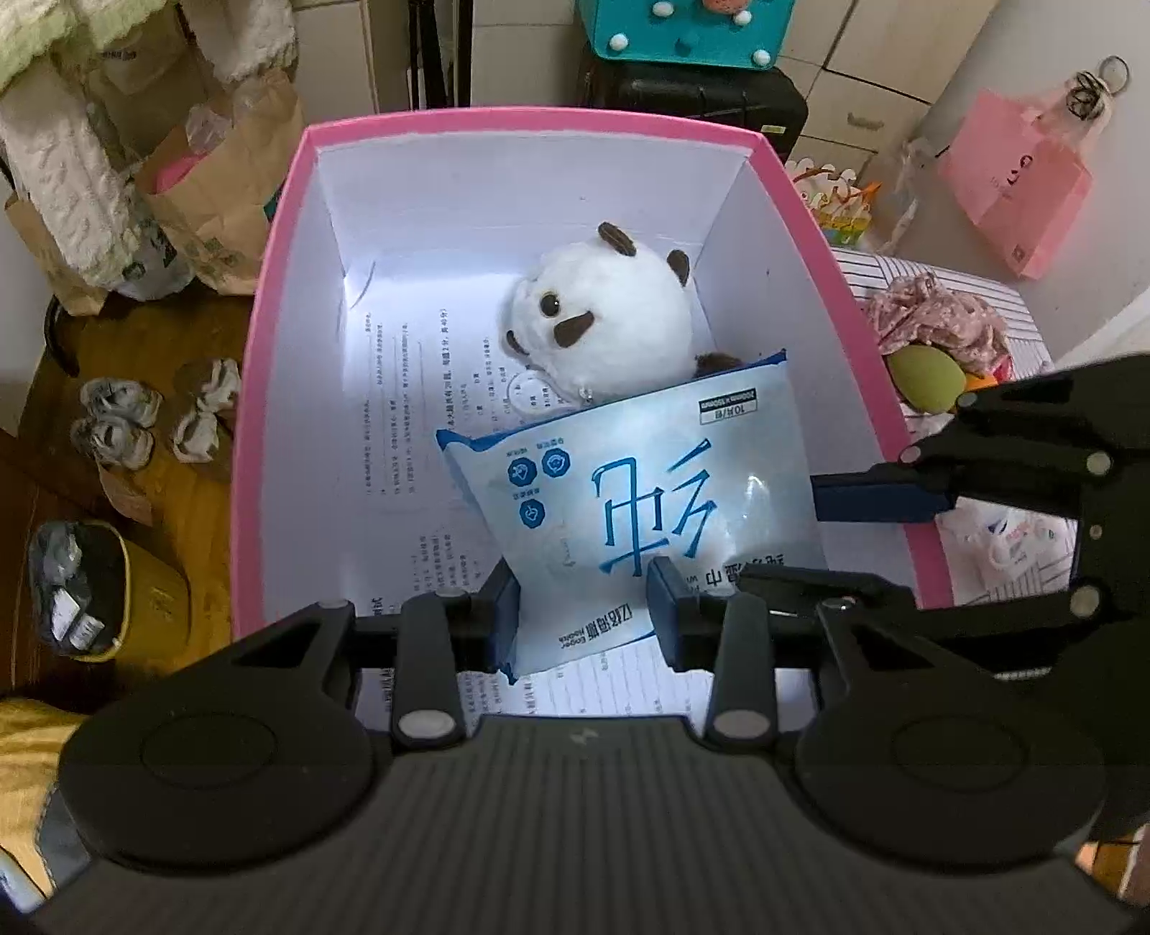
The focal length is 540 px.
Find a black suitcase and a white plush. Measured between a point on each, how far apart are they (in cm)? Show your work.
Black suitcase: at (764, 102), depth ≈ 65.6 cm
White plush: at (632, 349), depth ≈ 21.5 cm
Offset across the image ≈ 54.1 cm
Depth offset = 65.6 − 21.5 = 44.1 cm
Straight-line distance = √(offset across the image² + depth offset²) = √(54.1² + 44.1²) = 69.8 cm
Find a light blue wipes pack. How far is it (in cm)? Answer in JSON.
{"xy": [696, 475], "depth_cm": 15.7}
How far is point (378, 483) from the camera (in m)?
0.224
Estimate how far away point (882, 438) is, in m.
0.163
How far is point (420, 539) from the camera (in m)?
0.219
